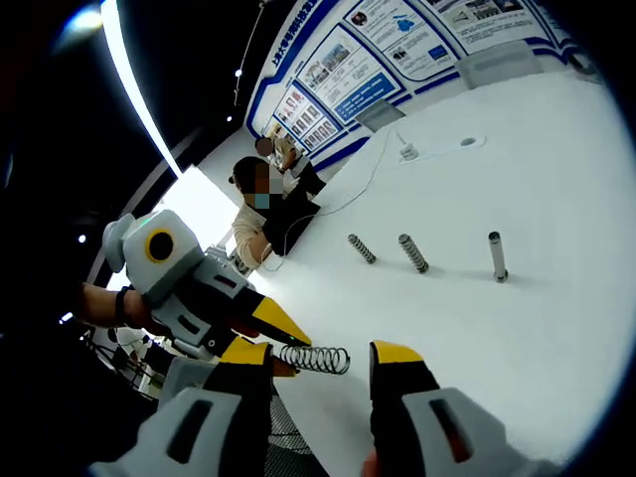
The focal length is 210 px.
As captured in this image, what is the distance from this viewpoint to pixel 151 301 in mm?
126

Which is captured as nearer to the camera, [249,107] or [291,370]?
[291,370]

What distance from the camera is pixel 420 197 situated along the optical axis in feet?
1.140

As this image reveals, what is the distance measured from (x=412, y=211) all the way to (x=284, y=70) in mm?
3204

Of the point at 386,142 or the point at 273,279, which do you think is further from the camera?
the point at 386,142

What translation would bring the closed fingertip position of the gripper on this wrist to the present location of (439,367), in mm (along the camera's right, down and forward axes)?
(101, 47, 17)

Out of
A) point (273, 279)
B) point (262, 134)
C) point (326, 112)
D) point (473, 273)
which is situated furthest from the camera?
point (262, 134)

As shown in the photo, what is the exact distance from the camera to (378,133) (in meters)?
1.032

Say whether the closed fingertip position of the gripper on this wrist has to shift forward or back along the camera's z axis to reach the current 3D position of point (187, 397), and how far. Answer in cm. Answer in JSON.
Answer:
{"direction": "back", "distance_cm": 7.8}

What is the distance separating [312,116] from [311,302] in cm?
327.0

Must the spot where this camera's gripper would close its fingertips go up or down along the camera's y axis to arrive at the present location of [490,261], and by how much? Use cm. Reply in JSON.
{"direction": "up", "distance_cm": 4.5}

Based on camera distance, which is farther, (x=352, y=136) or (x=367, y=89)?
(x=352, y=136)

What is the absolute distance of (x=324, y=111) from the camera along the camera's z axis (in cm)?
262.9

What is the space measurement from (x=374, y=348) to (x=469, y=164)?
37.7cm

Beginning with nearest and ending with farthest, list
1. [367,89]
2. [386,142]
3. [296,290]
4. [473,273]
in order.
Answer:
[473,273] → [296,290] → [386,142] → [367,89]

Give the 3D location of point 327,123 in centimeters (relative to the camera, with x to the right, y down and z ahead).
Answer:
(7.9, -187.3, 281.2)

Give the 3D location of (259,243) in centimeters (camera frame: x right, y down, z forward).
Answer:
(-24.5, -0.9, 79.7)

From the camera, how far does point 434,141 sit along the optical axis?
1.506 feet

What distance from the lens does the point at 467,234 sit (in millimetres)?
218

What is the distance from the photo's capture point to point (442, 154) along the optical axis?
0.386m

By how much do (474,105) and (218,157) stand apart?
4.938m

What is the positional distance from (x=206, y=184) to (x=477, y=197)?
4.770m

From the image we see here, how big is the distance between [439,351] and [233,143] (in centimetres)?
531.6

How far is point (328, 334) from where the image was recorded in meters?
0.281

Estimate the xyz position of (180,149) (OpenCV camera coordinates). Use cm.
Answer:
(-270.5, -184.4, 300.2)

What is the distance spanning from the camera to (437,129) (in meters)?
0.497

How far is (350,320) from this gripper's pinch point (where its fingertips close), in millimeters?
156
